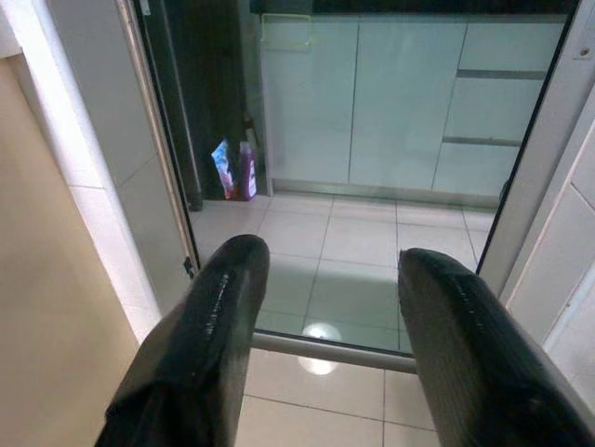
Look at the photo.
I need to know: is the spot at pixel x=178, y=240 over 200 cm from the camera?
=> no
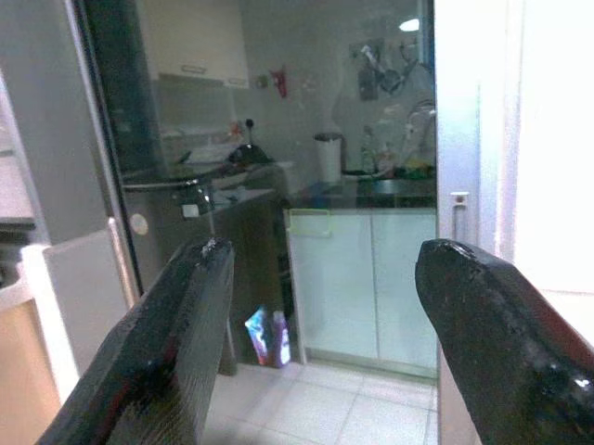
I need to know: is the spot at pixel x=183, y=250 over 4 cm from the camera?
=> yes
